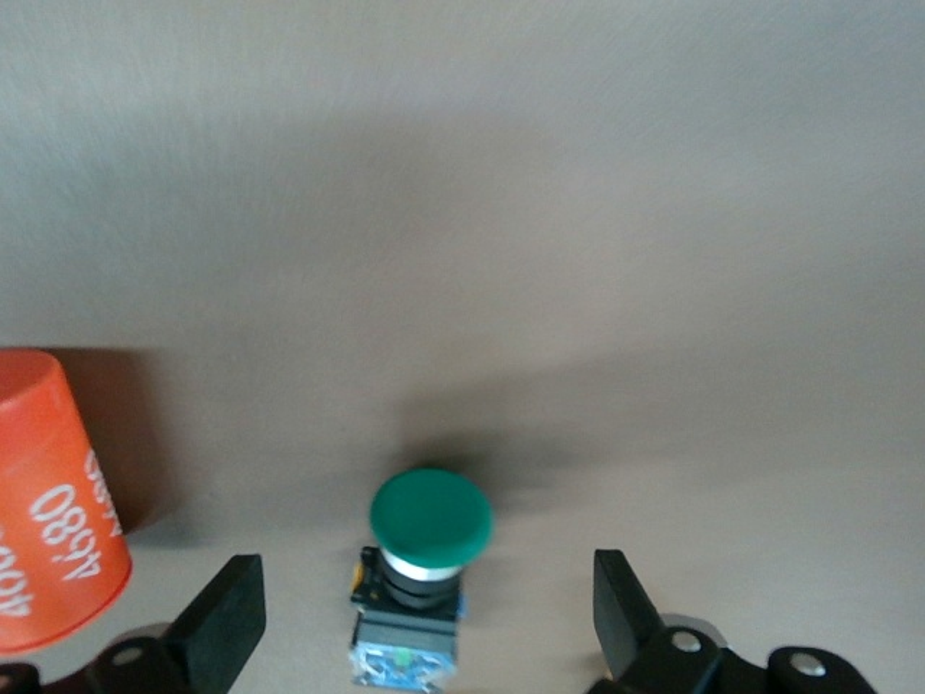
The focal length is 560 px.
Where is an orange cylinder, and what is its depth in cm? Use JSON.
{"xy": [65, 563], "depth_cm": 16.7}
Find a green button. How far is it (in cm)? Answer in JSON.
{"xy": [428, 513], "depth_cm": 17.5}
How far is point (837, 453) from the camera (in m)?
0.186
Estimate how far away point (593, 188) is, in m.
0.150
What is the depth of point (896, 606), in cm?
21.6
